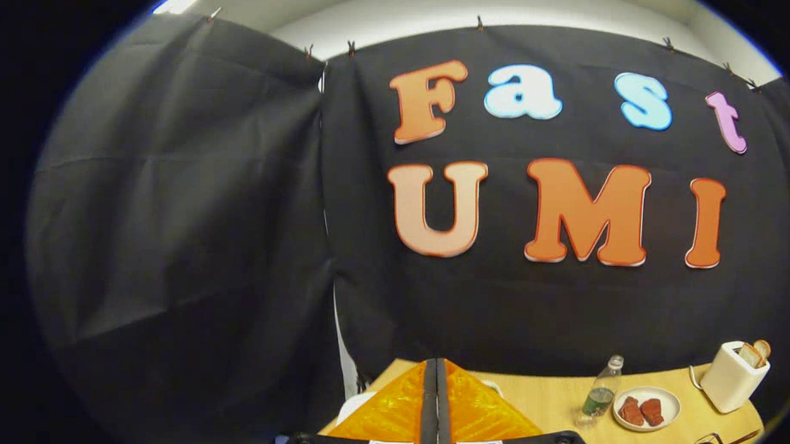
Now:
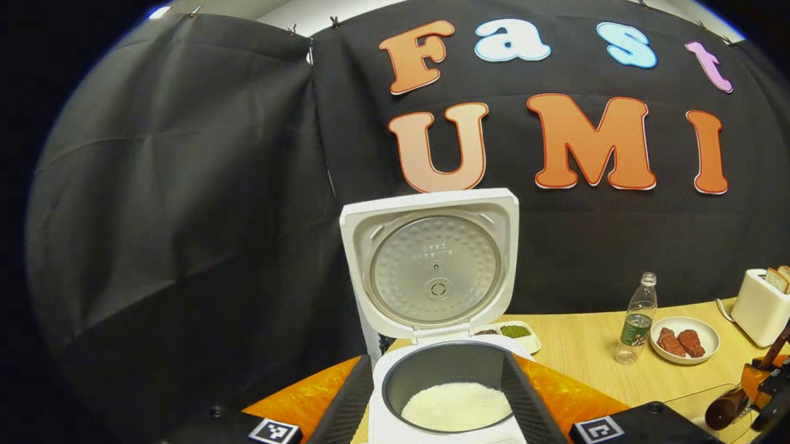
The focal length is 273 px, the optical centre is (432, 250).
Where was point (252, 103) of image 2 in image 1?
[256, 134]
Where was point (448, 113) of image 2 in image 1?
[448, 170]
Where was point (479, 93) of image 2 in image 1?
[482, 151]
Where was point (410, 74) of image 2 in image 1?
[416, 122]
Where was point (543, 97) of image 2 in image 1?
[544, 163]
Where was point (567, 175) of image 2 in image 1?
[557, 248]
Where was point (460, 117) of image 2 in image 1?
[458, 177]
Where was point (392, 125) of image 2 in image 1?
[391, 175]
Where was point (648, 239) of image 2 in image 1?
[629, 312]
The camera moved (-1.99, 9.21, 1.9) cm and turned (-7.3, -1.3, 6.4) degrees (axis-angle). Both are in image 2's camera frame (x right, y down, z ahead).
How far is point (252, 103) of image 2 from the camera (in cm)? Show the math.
Same point in image 1: (256, 134)
Lens distortion: too large to triangulate
Depth ≈ 59.0 cm
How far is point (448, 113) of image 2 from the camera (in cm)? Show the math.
Same point in image 1: (448, 170)
Lens distortion: too large to triangulate
Depth ≈ 72.9 cm
